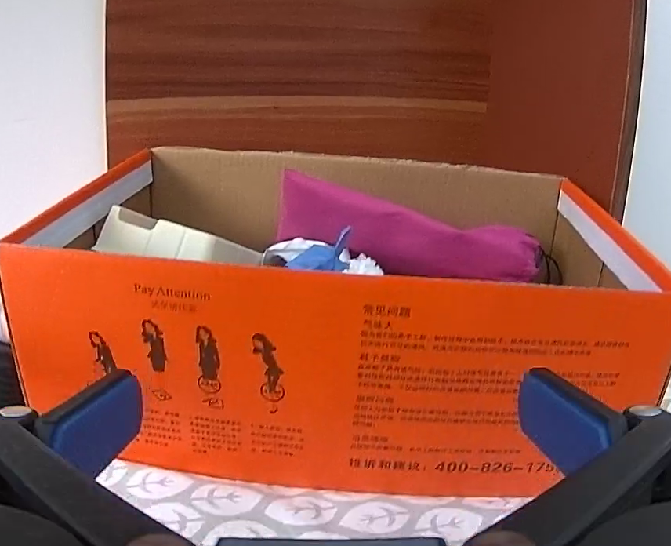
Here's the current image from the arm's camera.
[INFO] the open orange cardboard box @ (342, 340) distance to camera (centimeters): 21
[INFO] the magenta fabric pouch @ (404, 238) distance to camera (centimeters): 32
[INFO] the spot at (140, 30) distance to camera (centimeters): 38
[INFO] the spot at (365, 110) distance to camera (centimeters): 46
